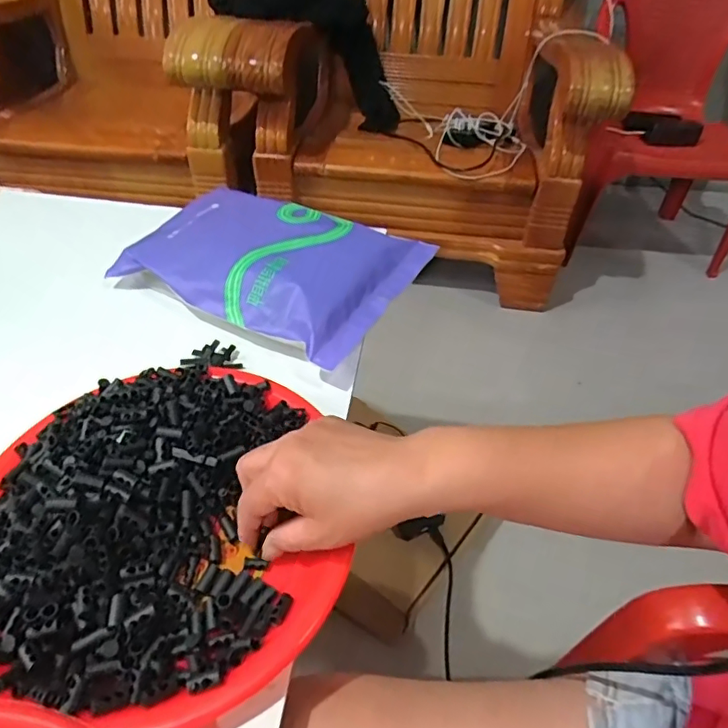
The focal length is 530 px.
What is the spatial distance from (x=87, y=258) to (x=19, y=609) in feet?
1.751

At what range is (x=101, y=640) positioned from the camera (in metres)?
0.305

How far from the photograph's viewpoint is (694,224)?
65.50 inches

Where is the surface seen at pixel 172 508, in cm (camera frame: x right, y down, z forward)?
(-12.8, 9.7, 35.5)

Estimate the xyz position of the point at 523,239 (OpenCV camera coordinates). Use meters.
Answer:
(0.372, -0.290, 1.244)

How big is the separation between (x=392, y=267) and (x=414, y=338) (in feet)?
2.014

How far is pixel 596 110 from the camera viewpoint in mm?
1017

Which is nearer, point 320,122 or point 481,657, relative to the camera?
point 481,657

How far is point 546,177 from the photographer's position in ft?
3.713

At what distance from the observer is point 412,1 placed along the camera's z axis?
1.454 meters

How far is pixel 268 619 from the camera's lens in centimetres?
32.1

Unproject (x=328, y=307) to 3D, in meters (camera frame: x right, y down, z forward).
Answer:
(-0.032, -0.051, 0.487)

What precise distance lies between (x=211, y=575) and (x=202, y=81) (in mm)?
1038

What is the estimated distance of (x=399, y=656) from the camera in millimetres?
782

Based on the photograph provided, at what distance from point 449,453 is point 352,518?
67 mm

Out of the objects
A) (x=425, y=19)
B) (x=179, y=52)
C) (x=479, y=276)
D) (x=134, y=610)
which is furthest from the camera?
(x=425, y=19)

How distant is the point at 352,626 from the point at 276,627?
52.8 centimetres

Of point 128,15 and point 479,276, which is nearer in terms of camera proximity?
point 479,276

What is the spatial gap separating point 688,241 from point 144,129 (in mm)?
1670

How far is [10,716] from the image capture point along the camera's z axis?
26.9 cm

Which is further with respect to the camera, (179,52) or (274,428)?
(179,52)

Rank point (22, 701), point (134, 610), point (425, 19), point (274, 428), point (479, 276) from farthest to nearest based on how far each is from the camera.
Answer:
1. point (425, 19)
2. point (479, 276)
3. point (274, 428)
4. point (134, 610)
5. point (22, 701)

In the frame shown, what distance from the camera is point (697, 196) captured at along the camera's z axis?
1709mm
